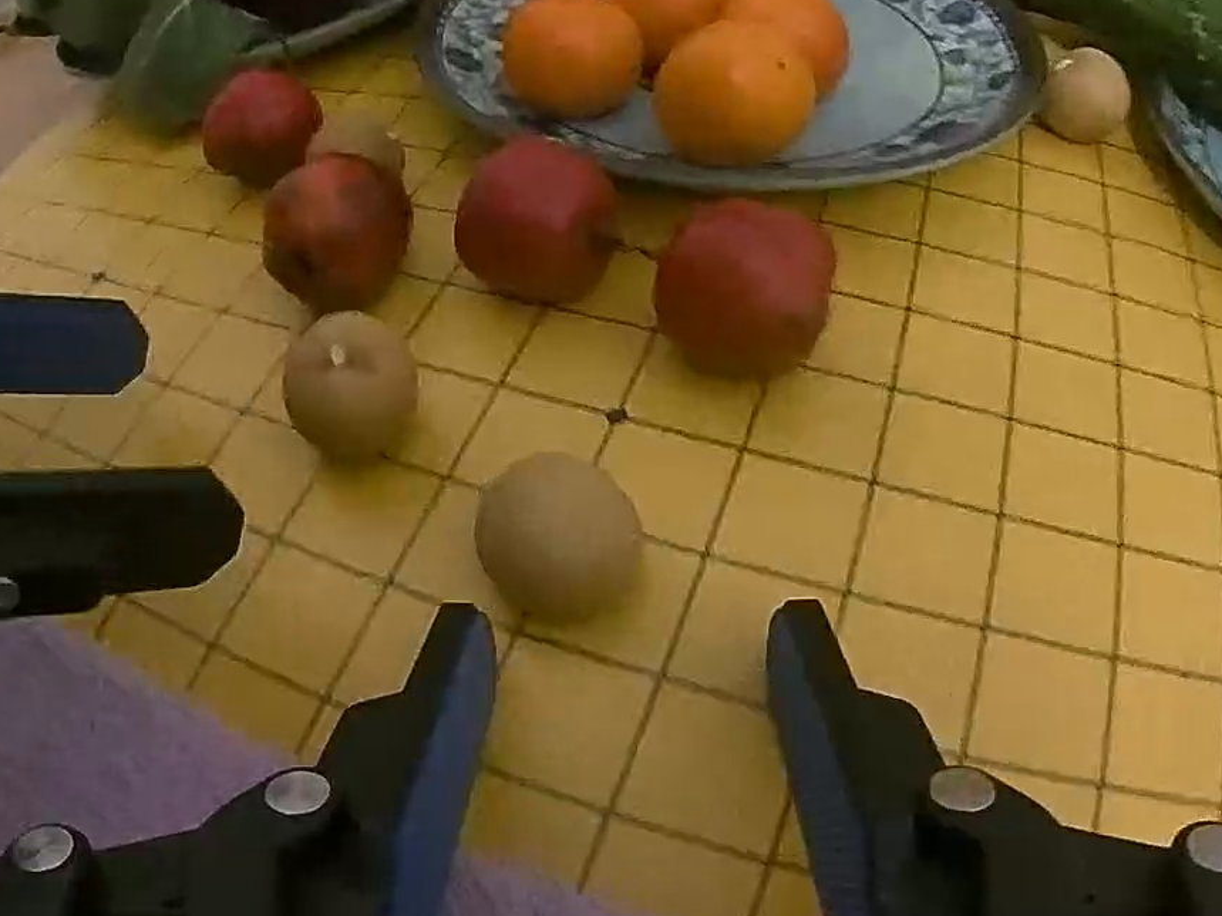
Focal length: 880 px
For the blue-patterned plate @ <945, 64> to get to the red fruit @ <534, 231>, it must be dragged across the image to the left.
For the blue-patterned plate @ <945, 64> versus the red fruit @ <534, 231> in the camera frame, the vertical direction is up.
